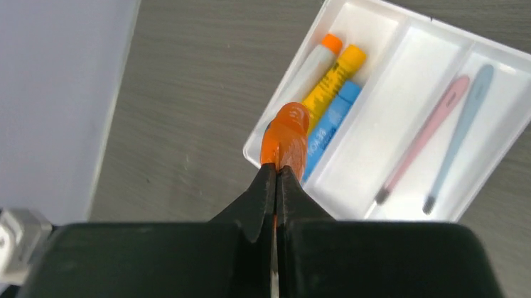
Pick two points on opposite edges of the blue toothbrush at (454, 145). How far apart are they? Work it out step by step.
Physical span ≈ 18.6 cm
Opposite edges: (426, 213), (489, 65)
Span in pixels = √((489 − 426)² + (213 − 65)²) = 161 px
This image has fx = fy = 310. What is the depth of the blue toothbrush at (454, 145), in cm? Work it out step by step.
Depth = focal length × physical span / span in pixels = 310 × 18.6 / 161 = 35.8 cm
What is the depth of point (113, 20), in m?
0.692
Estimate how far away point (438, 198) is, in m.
0.361
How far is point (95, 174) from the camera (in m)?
0.686
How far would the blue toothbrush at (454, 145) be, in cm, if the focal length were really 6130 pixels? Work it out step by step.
Depth = focal length × physical span / span in pixels = 6130 × 18.6 / 161 = 708.2 cm
